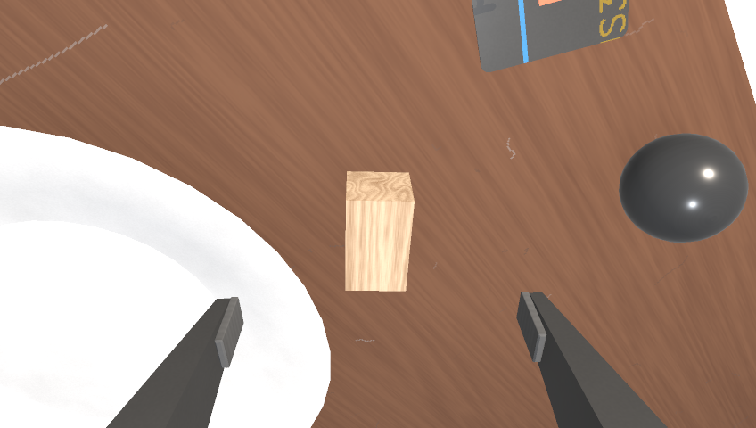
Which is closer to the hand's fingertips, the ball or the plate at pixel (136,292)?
the ball
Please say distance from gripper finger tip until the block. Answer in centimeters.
5 centimetres
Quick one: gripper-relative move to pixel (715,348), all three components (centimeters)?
right by 19 centimetres / down by 11 centimetres / forward by 8 centimetres
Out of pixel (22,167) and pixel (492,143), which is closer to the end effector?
pixel (492,143)
